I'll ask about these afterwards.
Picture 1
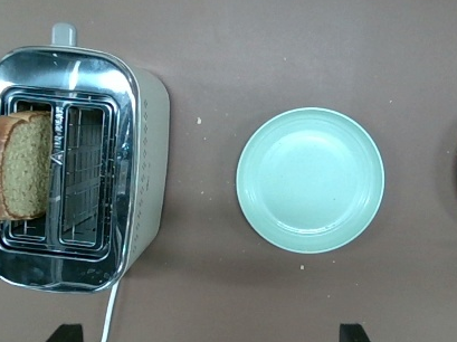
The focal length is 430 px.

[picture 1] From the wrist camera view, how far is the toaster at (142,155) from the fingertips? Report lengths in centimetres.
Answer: It measures 30.8 cm.
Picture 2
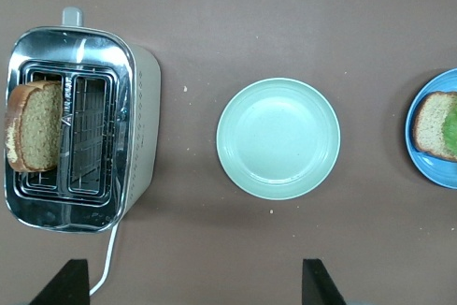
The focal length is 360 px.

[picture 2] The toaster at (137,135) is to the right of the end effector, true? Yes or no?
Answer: no
